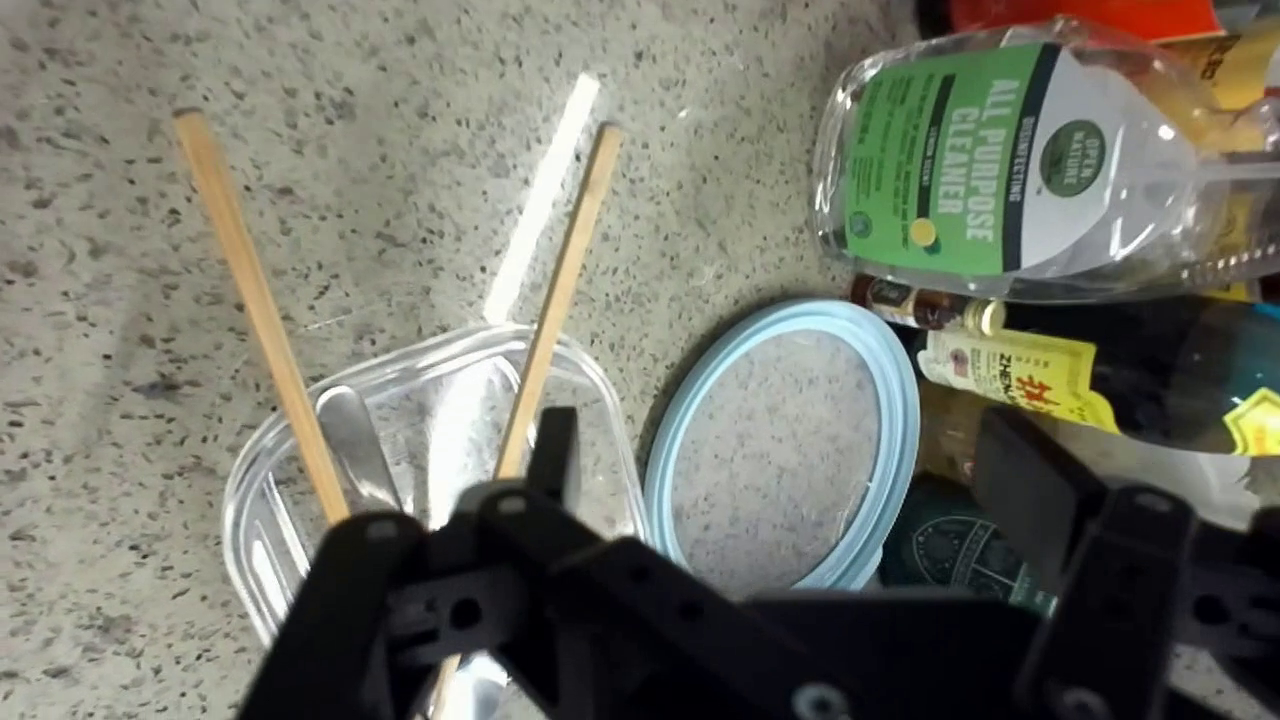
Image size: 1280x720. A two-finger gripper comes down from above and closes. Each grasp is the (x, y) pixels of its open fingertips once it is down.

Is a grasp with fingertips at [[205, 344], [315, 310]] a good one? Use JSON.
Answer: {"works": true}

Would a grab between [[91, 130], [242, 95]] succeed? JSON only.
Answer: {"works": false, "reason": "off_balance"}

